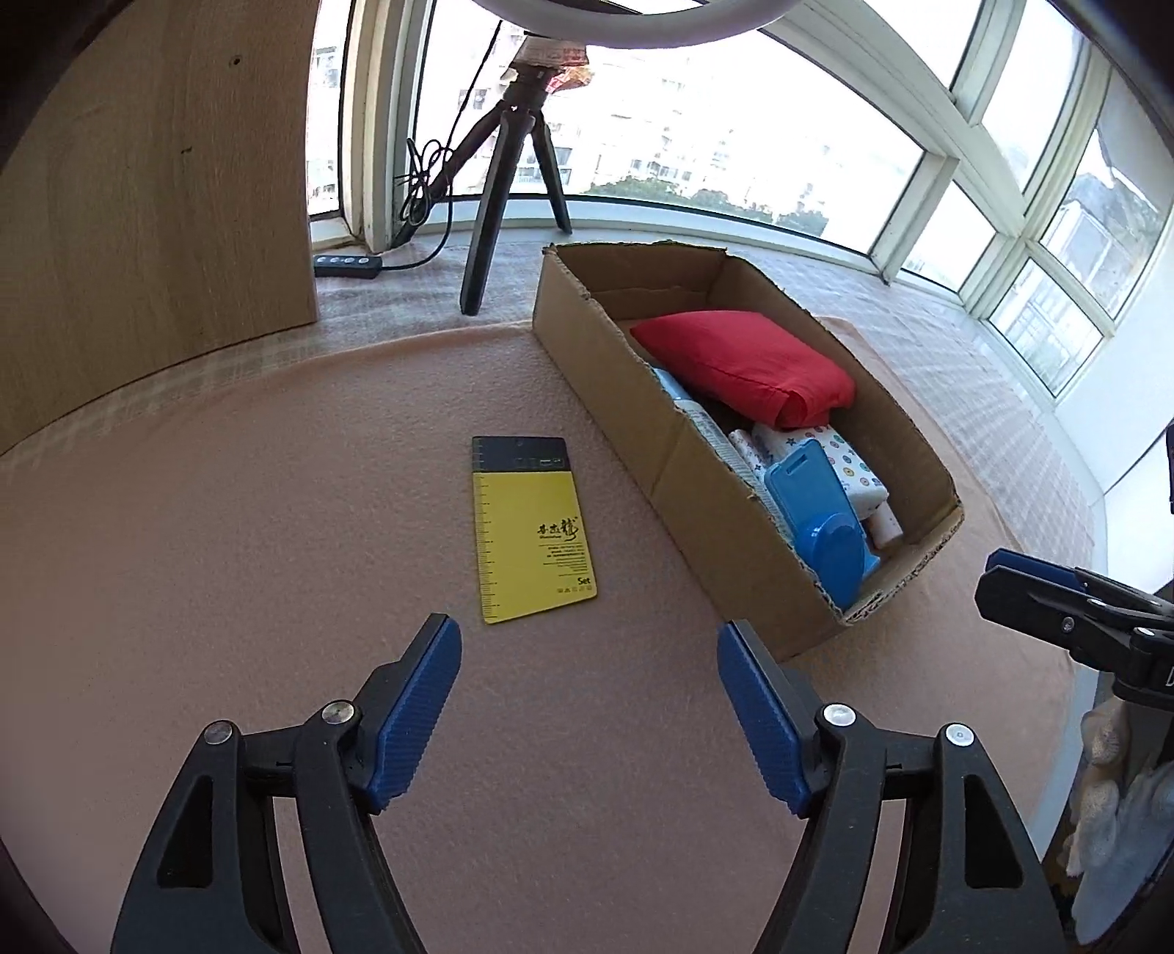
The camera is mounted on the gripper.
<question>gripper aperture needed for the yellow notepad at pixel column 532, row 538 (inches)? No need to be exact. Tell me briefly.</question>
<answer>About 2in across.</answer>
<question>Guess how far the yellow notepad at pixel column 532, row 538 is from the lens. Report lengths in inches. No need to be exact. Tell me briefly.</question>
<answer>It's roughly 9in from the lens.</answer>
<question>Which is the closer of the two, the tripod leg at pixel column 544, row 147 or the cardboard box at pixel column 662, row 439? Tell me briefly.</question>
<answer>The cardboard box, it seems.</answer>
